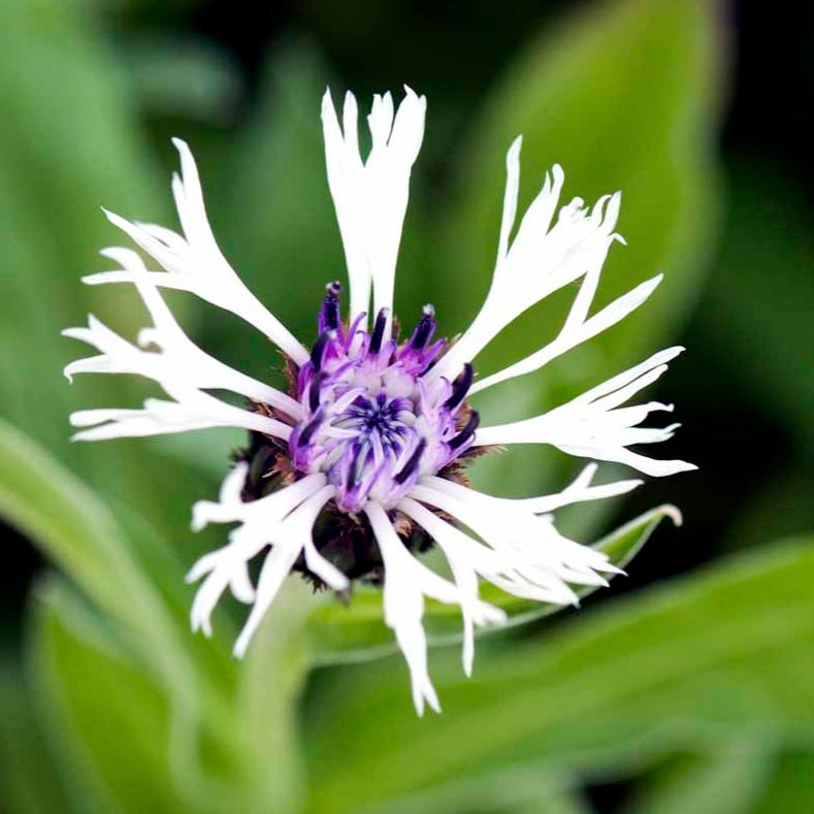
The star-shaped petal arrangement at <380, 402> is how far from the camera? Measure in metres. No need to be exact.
0.19 m
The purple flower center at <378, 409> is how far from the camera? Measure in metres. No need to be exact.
0.19 m
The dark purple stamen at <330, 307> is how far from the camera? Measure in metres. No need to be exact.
0.19 m
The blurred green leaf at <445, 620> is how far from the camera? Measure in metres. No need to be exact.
0.21 m
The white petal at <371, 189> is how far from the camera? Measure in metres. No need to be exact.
0.20 m
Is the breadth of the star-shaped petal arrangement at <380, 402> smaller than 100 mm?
yes
